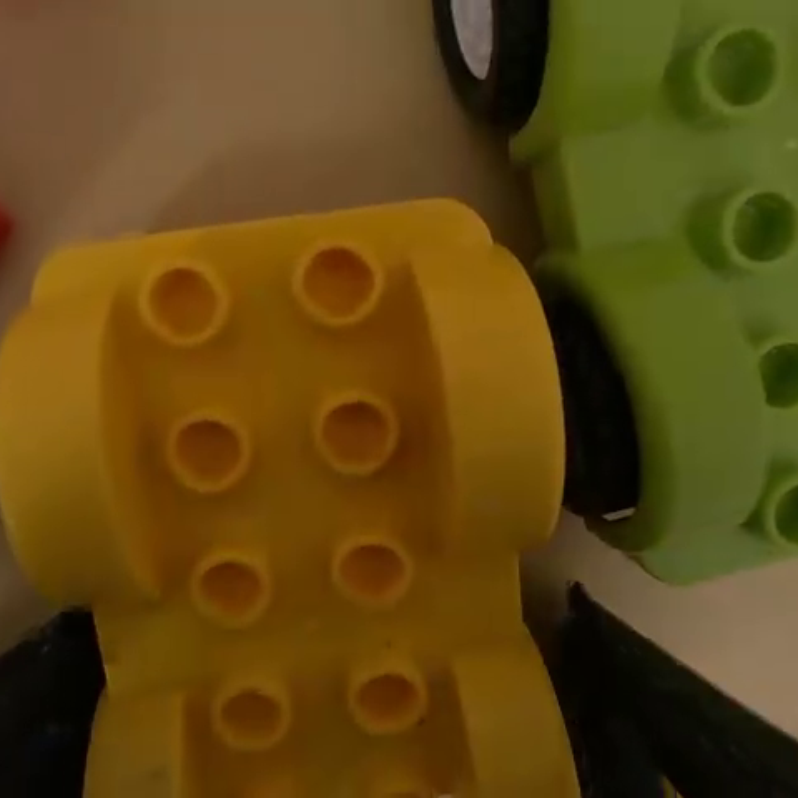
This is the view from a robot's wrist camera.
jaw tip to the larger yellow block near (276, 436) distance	4 centimetres
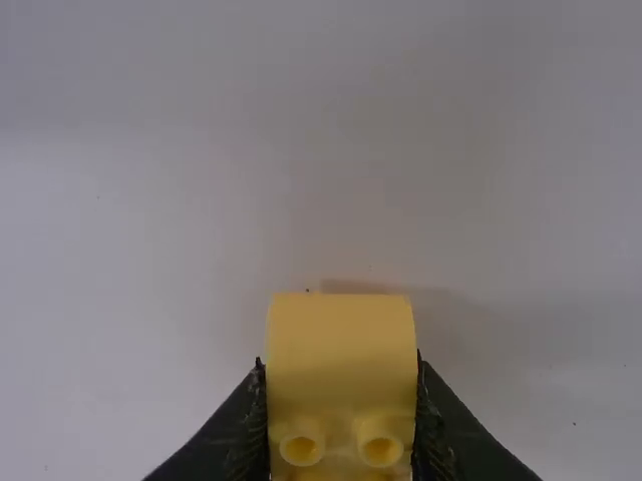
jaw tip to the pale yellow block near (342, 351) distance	2 centimetres
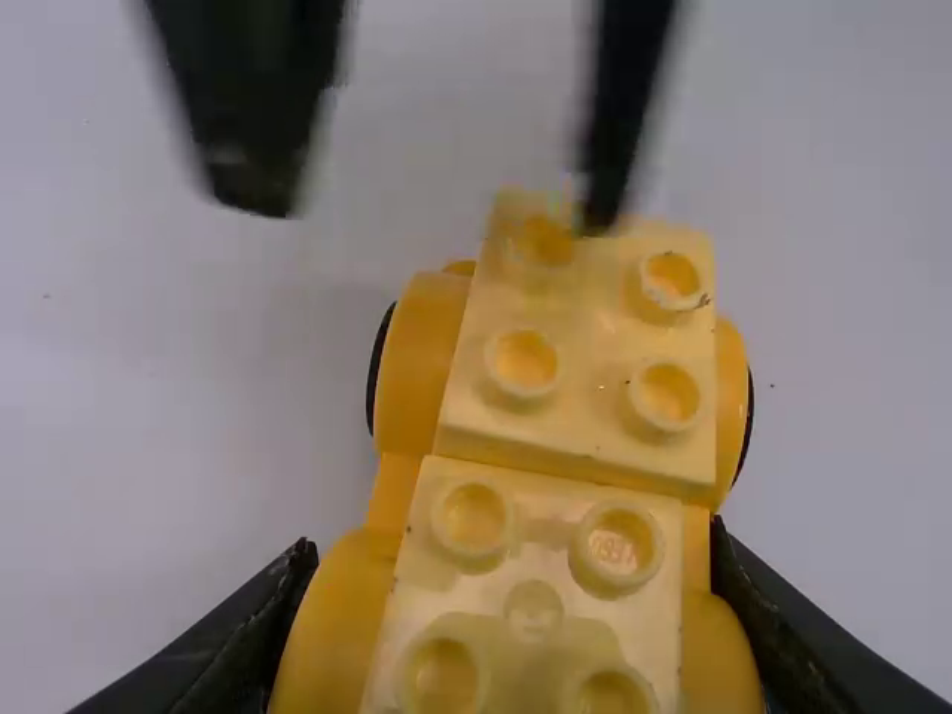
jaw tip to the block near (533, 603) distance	3 centimetres
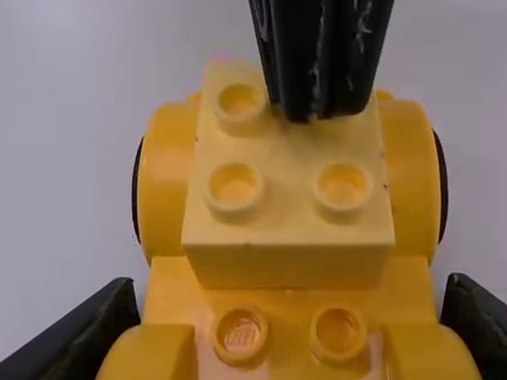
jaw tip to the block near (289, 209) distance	3 centimetres
